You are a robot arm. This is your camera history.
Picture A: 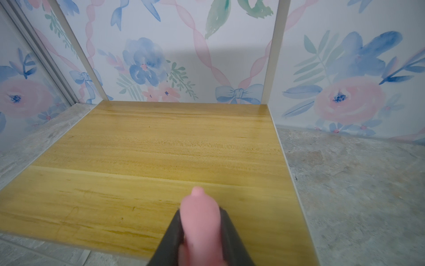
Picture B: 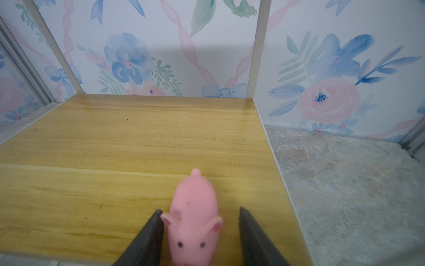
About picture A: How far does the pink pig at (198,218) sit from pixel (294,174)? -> About 12.9 in
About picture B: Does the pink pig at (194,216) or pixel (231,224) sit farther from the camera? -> Pixel (231,224)
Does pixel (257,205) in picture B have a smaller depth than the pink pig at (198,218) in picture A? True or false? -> False
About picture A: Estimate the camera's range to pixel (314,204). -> About 11.1 in
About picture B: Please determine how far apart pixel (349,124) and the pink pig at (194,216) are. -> About 21.6 in
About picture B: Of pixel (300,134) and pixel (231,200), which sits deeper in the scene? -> Pixel (300,134)
